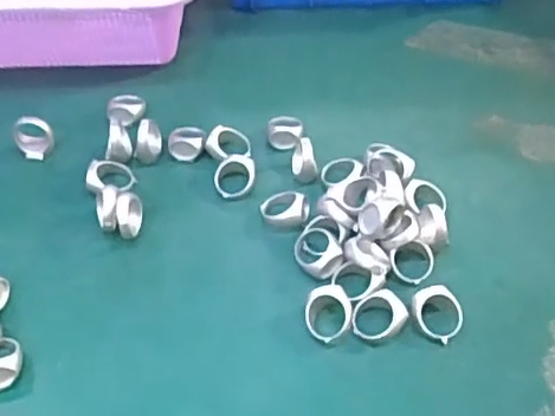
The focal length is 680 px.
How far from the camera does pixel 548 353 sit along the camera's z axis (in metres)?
0.34

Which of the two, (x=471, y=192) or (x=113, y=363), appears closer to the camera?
(x=113, y=363)

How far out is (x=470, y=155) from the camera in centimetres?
43.2

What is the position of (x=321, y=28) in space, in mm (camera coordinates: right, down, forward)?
(34, -140, 529)

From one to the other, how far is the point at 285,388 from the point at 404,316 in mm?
69

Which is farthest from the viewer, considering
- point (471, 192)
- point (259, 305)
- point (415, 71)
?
point (415, 71)

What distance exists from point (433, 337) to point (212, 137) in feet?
0.60

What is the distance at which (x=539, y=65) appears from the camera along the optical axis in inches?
19.20

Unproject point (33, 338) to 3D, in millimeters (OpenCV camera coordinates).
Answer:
(-124, 66, 347)

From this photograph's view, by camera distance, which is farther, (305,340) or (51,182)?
(51,182)

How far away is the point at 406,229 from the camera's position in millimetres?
369

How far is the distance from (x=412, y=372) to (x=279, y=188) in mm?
141

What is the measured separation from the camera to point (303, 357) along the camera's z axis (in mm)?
338

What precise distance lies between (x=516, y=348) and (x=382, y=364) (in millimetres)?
69

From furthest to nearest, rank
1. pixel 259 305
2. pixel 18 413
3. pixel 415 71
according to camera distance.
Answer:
pixel 415 71 → pixel 259 305 → pixel 18 413

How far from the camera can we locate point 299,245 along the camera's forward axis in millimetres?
378

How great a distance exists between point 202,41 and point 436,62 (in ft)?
0.57

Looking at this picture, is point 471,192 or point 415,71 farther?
point 415,71

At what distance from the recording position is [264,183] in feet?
1.37

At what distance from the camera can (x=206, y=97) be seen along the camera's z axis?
0.47 metres

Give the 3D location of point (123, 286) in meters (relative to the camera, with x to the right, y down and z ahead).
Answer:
(-0.083, 0.043, 0.369)

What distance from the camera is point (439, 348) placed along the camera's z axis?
1.110ft

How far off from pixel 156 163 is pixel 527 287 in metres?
0.23
